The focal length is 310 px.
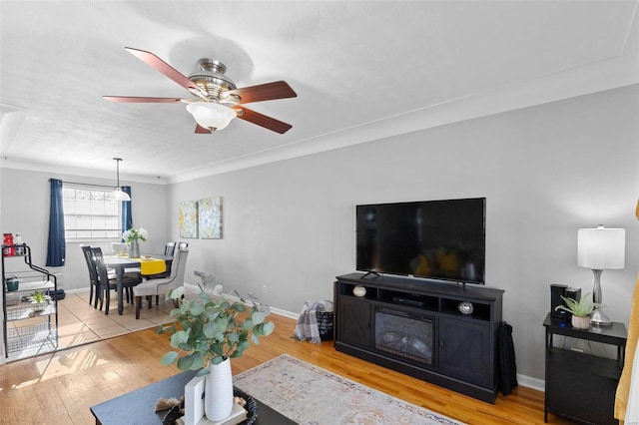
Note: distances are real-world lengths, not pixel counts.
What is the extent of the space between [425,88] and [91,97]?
2968 millimetres

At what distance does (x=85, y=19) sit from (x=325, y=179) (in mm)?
2871

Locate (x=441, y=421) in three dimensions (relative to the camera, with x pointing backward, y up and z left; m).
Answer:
(-2.16, -1.48, -0.86)

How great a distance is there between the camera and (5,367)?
3.02 meters

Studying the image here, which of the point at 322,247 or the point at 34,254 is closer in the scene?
the point at 322,247

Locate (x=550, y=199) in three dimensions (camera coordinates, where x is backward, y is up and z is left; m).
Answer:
(-2.54, 0.11, -1.92)

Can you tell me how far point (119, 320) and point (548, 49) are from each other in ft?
18.5

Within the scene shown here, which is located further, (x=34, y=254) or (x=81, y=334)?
(x=34, y=254)

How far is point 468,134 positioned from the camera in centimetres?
297

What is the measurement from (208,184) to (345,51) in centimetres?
478

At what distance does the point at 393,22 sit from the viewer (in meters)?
1.77

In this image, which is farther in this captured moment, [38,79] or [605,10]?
[38,79]

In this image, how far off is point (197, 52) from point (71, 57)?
879mm

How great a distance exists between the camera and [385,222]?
10.7 ft

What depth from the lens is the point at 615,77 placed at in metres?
2.28

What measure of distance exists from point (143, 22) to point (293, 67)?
0.96 metres

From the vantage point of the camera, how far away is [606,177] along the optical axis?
7.64 ft

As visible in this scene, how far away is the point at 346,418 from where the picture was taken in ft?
7.25

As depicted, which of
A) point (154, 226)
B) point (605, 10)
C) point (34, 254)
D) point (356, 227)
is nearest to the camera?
point (605, 10)

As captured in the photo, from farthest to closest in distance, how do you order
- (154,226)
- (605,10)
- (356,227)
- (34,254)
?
(154,226) → (34,254) → (356,227) → (605,10)

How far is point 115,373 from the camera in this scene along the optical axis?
9.48 feet

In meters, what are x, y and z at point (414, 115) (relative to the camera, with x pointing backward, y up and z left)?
(-3.25, 1.03, -1.01)

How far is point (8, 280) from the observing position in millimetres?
3375
